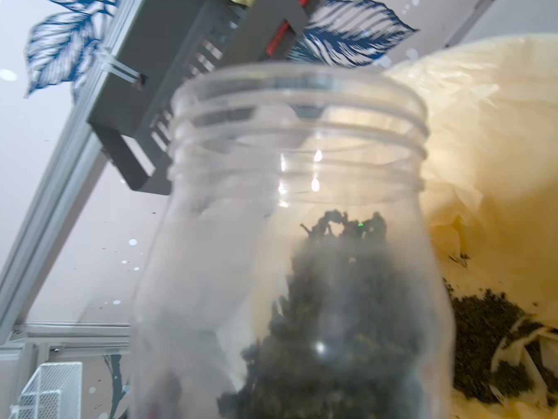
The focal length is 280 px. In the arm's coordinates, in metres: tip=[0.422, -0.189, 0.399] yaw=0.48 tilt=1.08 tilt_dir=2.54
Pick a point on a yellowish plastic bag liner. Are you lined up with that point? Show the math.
Yellowish plastic bag liner: at (546, 173)
Where the gripper would land if lowered straight down: (467, 364)
Offset right in the picture ≈ 0.109 m
Offset up in the picture ≈ 0.123 m
Picture right, in the arm's axes = (cos(yaw), sin(yaw)) = (cos(0.48), sin(0.48)) = (0.887, 0.462)
Picture up, in the arm's axes = (-sin(yaw), cos(yaw)) = (-0.462, 0.887)
Move = offset right × picture right + offset up × picture up = 0.109 × (0.887, 0.462) + 0.123 × (-0.462, 0.887) = (0.040, 0.159) m
New position = tip + move = (0.422, -0.189) + (0.040, 0.159) = (0.462, -0.030) m
Distance to move = √(0.040² + 0.159²) = 0.164 m
Lined up (within 0.02 m)? 0.164 ≥ 0.02, so no
